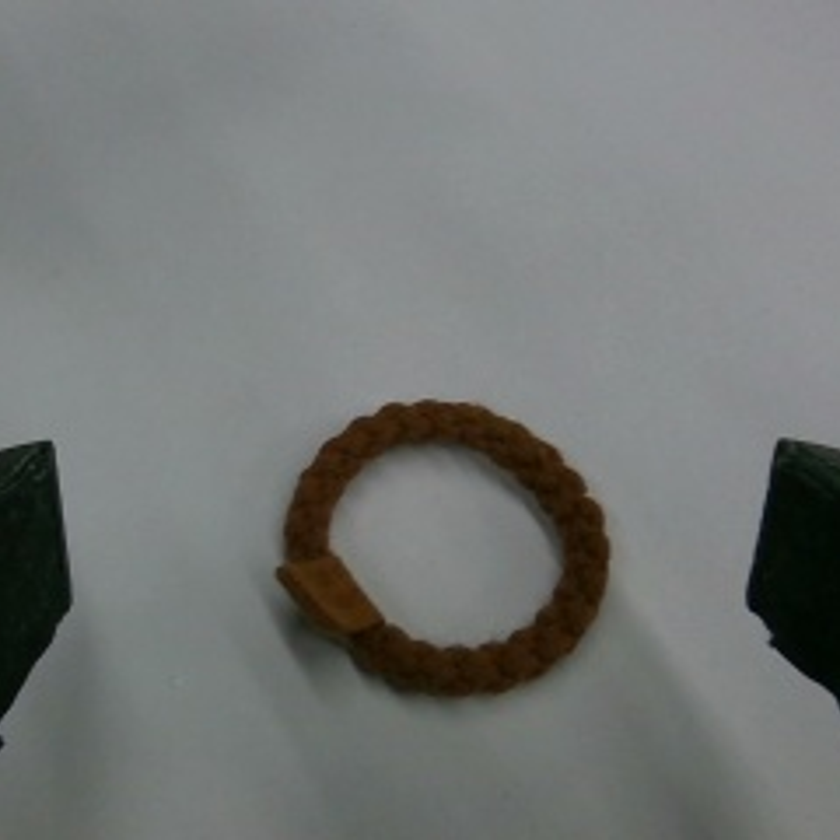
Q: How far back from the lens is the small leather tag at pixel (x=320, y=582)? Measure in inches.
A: 4.8 inches or so.
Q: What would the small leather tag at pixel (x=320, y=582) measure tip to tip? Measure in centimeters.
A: I'd guess 1.4 centimeters.
